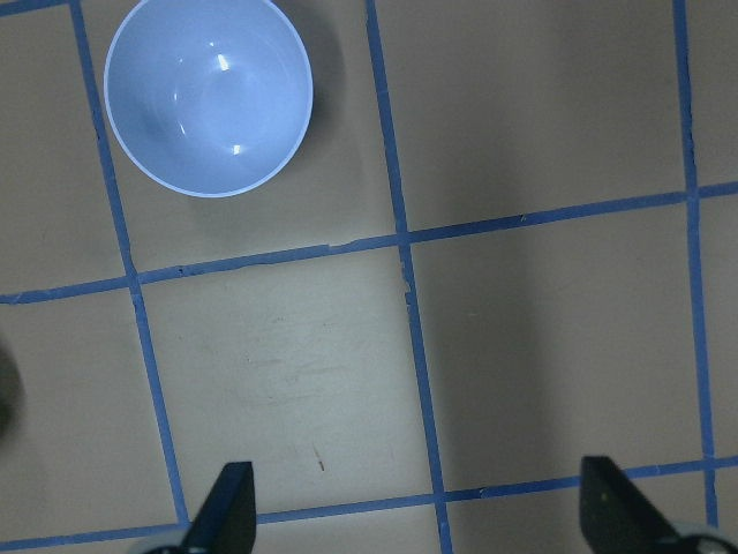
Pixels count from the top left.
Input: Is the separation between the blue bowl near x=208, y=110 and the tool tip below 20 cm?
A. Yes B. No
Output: B
